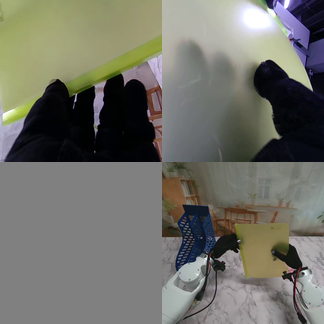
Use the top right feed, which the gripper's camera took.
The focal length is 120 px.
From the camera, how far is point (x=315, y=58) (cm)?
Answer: 241 cm.
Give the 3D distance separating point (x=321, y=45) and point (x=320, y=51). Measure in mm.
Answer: roughly 111 mm
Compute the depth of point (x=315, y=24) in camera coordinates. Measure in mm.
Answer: About 2447 mm from the camera.
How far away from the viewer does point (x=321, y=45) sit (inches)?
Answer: The depth is 94 in.
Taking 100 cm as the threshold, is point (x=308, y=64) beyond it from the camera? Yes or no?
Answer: Yes.
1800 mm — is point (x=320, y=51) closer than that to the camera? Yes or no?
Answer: No.
